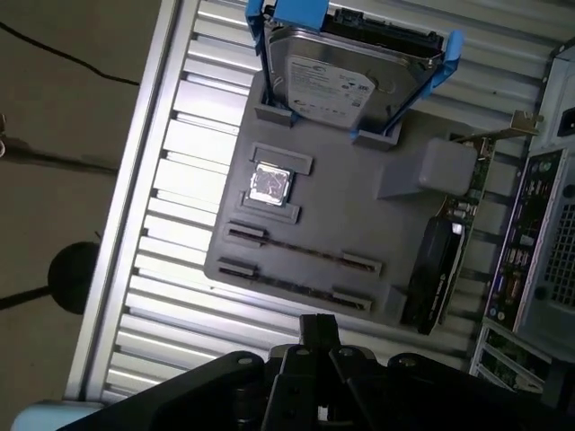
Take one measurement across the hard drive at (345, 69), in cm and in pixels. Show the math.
Physical size ~ 9.9 cm
Opposite edges: (266, 49), (421, 88)
Apparent size = sqrt((421 - 266)**2 + (88 - 49)**2) = 160 px
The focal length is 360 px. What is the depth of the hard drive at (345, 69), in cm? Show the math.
Distance from the camera = focal length * physical size / apparent size = 360 * 9.9 / 160 = 22.3 cm
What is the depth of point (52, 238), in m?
1.163
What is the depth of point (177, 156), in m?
0.348
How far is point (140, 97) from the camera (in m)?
0.343
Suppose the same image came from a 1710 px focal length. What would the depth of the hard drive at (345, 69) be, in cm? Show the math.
Distance from the camera = focal length * physical size / apparent size = 1710 * 9.9 / 160 = 105.8 cm
